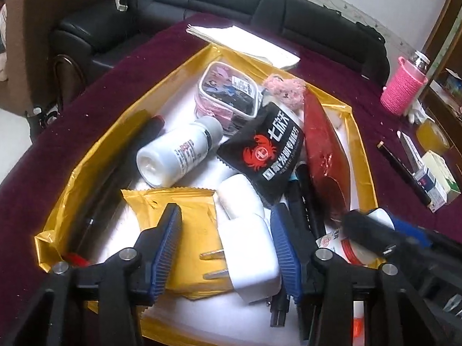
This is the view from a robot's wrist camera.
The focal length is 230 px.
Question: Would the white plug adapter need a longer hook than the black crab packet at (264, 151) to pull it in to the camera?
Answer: no

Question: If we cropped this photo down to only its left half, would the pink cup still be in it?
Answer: no

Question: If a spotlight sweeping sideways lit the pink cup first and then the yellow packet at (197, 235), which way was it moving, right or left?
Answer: left

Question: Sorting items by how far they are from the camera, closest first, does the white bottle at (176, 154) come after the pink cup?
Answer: no

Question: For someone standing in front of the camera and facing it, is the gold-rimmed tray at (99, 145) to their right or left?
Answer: right

